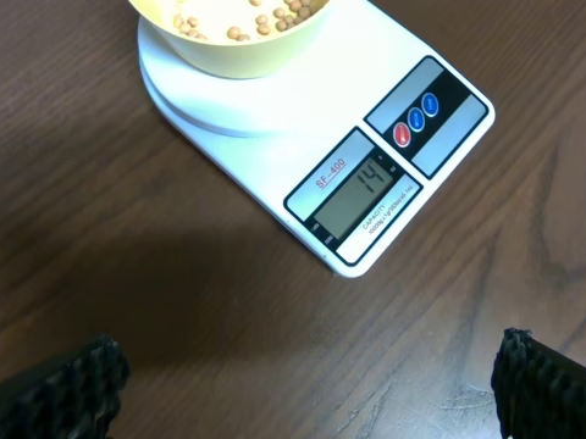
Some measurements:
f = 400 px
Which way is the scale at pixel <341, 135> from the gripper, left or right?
right
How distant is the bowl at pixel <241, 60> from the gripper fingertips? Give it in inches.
7
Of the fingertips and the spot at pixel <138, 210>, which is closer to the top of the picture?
the spot at pixel <138, 210>
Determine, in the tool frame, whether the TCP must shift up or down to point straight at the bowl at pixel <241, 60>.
up
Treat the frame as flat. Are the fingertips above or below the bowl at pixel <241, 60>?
below
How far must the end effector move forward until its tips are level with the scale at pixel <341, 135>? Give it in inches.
7
